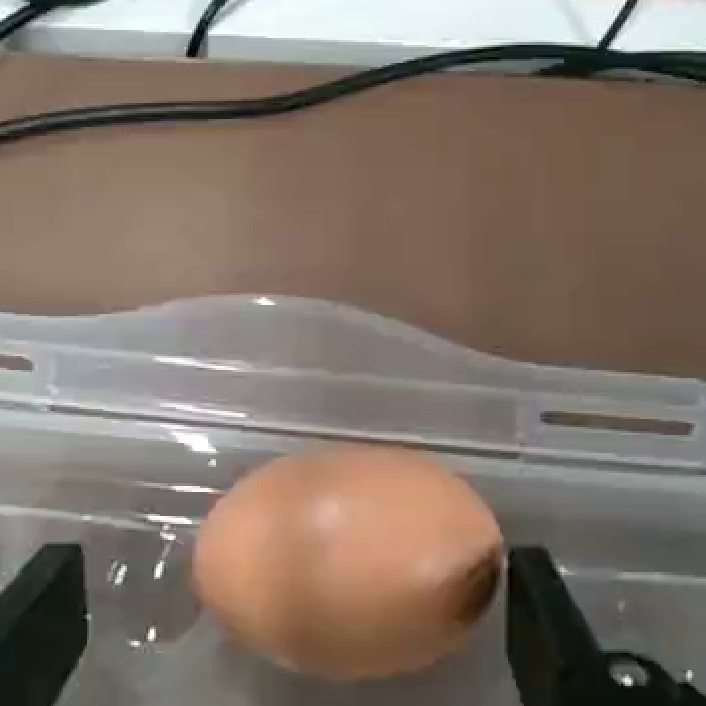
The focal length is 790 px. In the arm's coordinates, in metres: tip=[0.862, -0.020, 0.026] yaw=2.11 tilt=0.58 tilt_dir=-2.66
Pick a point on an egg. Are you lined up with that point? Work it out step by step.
Egg: at (346, 561)
Going straight down, the gripper lands at: (299, 563)
Error right in the image ~ 0.009 m
Error up in the image ~ -0.003 m
Image right, in the arm's axes = (cos(yaw), sin(yaw)) = (cos(2.11), sin(2.11)) = (-0.513, 0.858)
Image up, in the arm's axes = (-sin(yaw), cos(yaw)) = (-0.858, -0.513)
Move = error right * image right + error up * image up = 0.009 * (-0.513, 0.858) + (-0.003) * (-0.858, -0.513) = (-0.002, 0.009) m
Target = tip + move = (0.862, -0.020) + (-0.002, 0.009) = (0.860, -0.011) m
Distance to move = sqrt((-0.002)**2 + 0.009**2) = 0.009 m
Lined up (within 0.02 m)? 0.009 < 0.02, so yes
